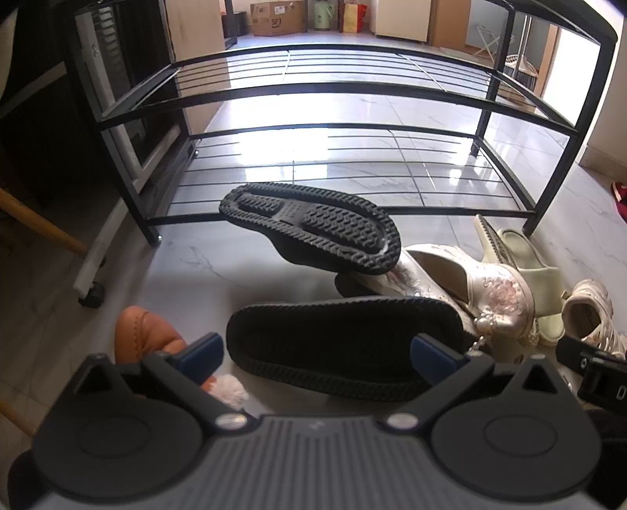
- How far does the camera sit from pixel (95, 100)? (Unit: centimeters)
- 25.7 cm
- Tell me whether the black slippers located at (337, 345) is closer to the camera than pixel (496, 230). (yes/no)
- yes
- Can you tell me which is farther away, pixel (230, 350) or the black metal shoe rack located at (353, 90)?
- pixel (230, 350)
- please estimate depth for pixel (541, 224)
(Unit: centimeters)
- 49.6 cm
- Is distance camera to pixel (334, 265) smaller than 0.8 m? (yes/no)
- yes
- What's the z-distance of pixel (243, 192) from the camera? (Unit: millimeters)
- 444 mm
